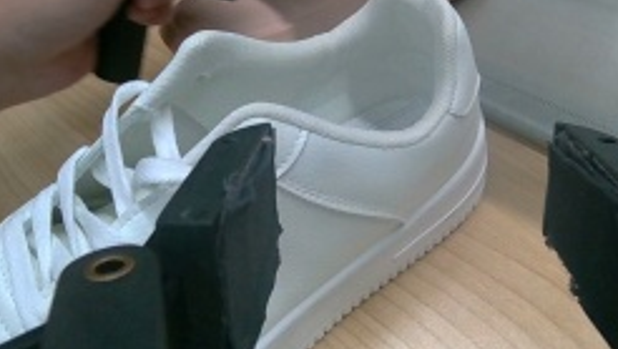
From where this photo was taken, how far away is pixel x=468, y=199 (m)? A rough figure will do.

0.24 meters

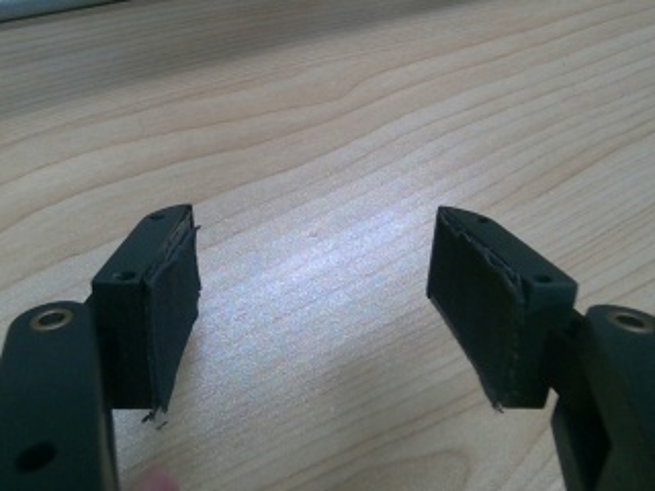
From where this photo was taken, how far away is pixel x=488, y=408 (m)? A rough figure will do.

0.13 meters

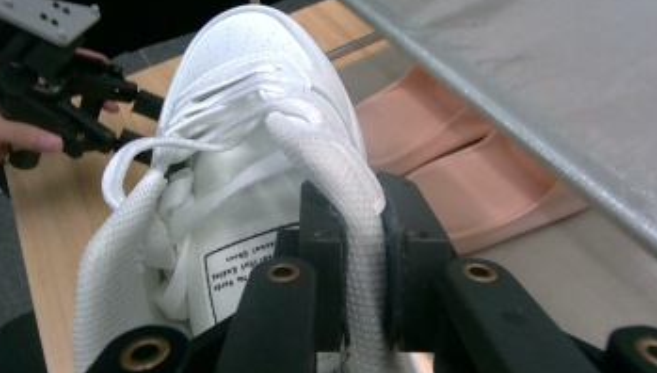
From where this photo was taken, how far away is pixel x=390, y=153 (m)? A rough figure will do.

0.39 meters

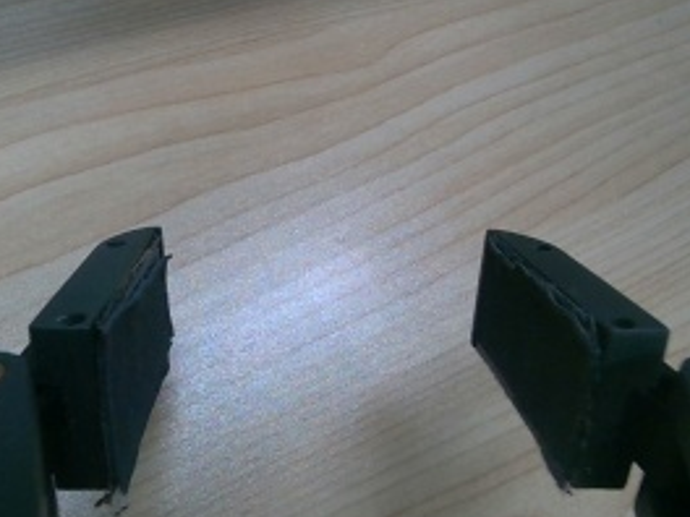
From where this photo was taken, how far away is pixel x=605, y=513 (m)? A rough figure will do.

0.13 meters

